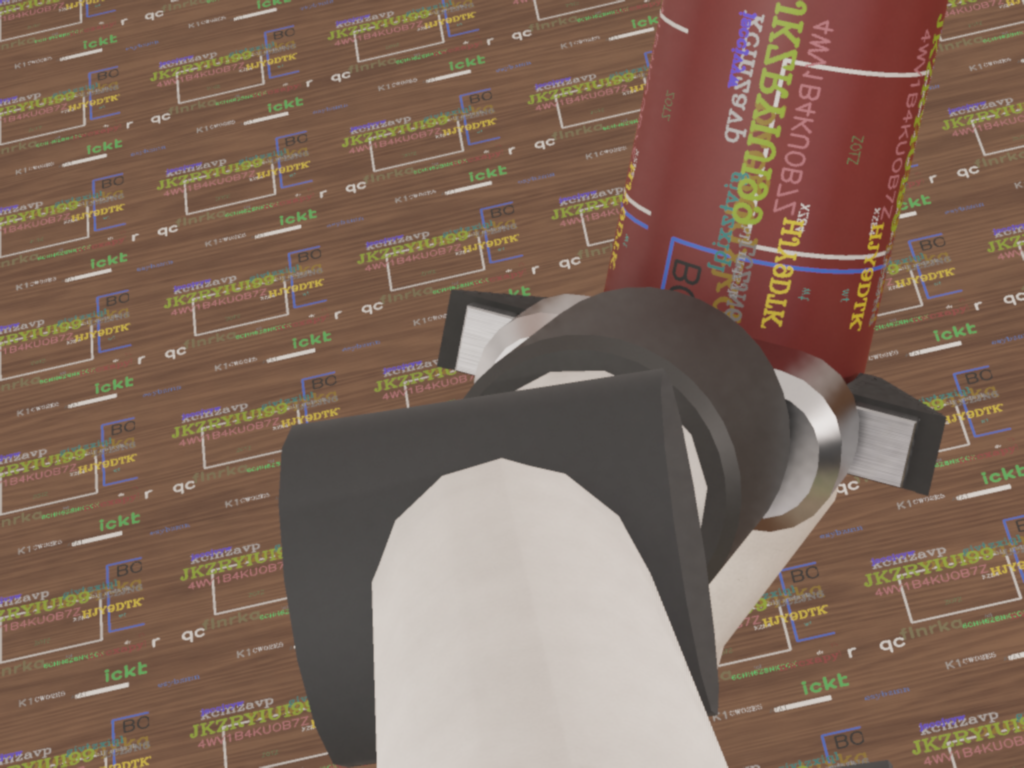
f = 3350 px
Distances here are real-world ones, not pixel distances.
* **the point at (211, 281) distance from the point at (48, 515):** 0.30 meters
* **depth at the point at (67, 344):** 2.98 meters
* **the point at (359, 745) camera distance:** 0.71 meters
